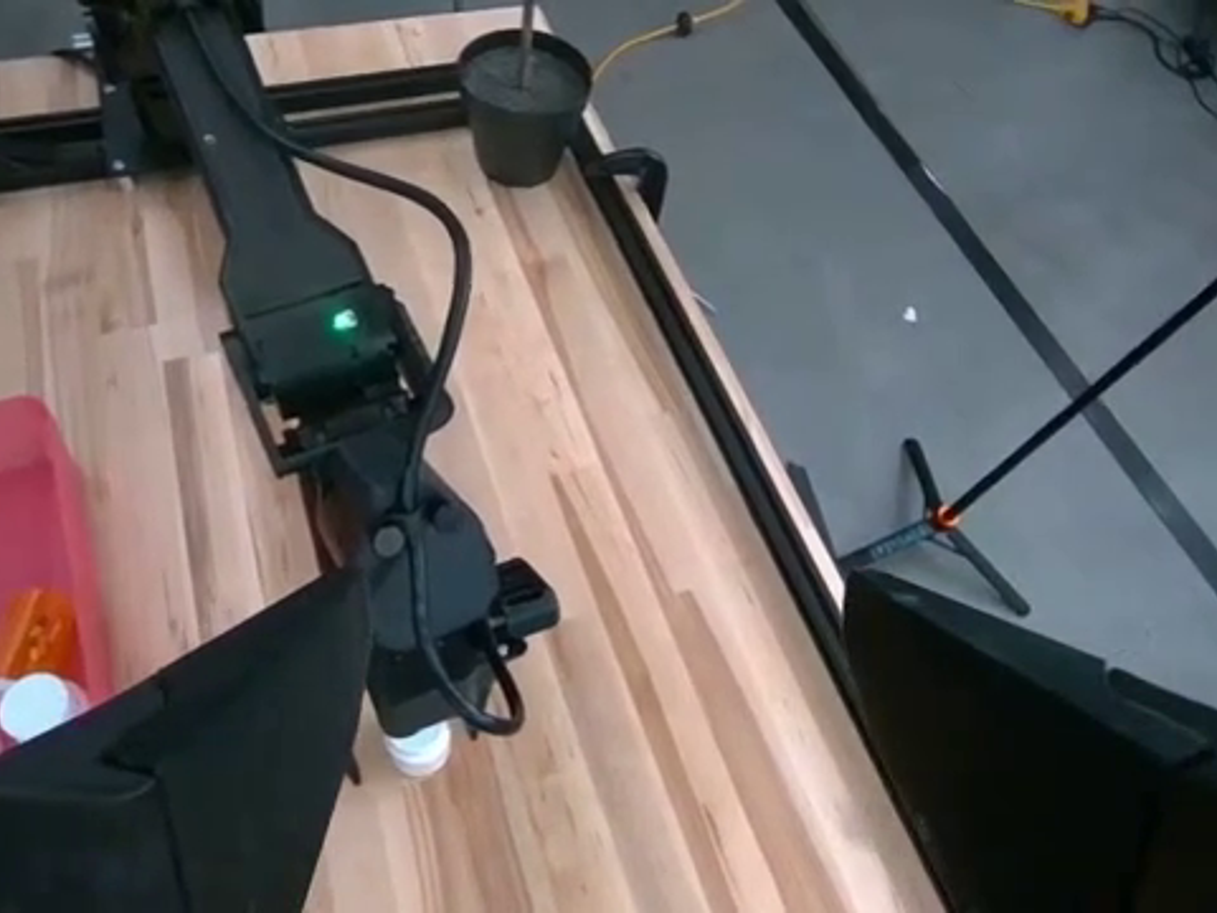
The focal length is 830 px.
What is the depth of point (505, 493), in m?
0.626
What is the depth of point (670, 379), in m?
0.694
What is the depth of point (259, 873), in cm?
7.3
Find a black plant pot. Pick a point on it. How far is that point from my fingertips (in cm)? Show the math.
Where the fingertips would meet: pixel (622, 597), depth: about 10.9 cm
Black plant pot: pixel (523, 115), depth: about 70.4 cm
Forward = object depth - fingertip depth = 70.4 - 10.9 = 59.5 cm
Right of the fingertips: about -2.7 cm
Down from the fingertips: about -31.1 cm
Distance = sqrt(forward^2 + right^2 + down^2) = sqrt(59.5^2 + (-2.7)^2 + (-31.1)^2) = 67.2 cm
